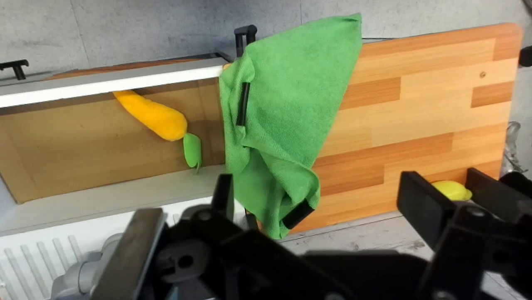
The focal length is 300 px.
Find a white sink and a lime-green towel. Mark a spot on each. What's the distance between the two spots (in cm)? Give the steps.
White sink: at (103, 86), depth ≈ 34.9 cm
Lime-green towel: at (291, 108), depth ≈ 35.8 cm
Offset in the image plane ≈ 21.7 cm
Depth offset = 35.8 - 34.9 = 0.9 cm
Straight-line distance = √(offset in the image plane² + depth offset²) = √(21.7² + 0.9²) = 21.7 cm
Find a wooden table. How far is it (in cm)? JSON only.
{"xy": [415, 137], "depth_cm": 42.3}
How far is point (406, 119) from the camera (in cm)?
41.1
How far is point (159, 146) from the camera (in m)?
0.462
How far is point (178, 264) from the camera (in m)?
0.095
